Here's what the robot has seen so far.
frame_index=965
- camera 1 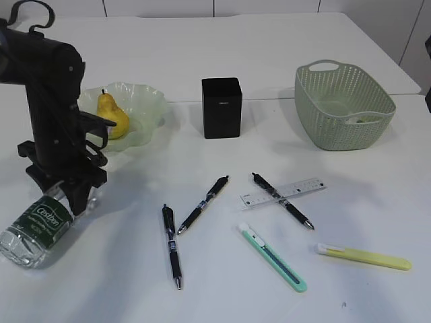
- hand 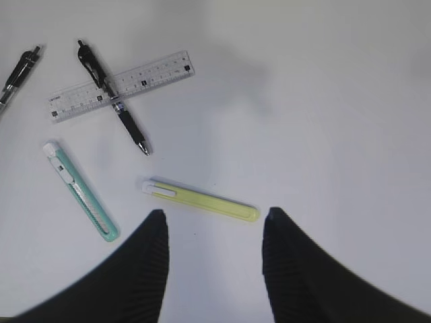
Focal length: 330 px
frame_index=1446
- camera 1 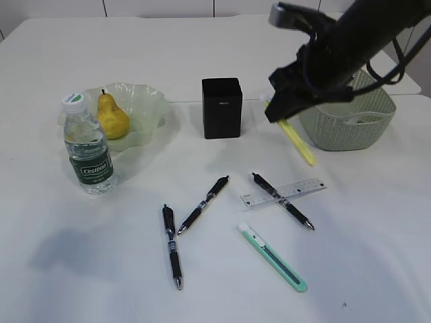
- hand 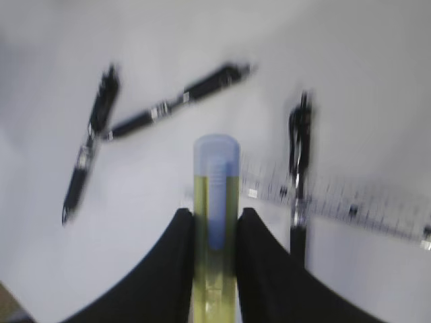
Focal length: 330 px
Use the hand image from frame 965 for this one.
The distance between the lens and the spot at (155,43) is 366 mm.
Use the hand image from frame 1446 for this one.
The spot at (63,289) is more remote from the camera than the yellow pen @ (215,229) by 217 mm.
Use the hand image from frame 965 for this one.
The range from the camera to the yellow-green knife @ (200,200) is 354 mm.
